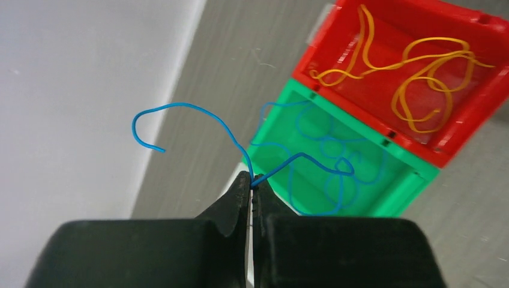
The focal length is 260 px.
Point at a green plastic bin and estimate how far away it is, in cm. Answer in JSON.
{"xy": [380, 199], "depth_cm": 30.0}
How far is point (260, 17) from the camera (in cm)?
40.0
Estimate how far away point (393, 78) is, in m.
0.305
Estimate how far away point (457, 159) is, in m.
0.279
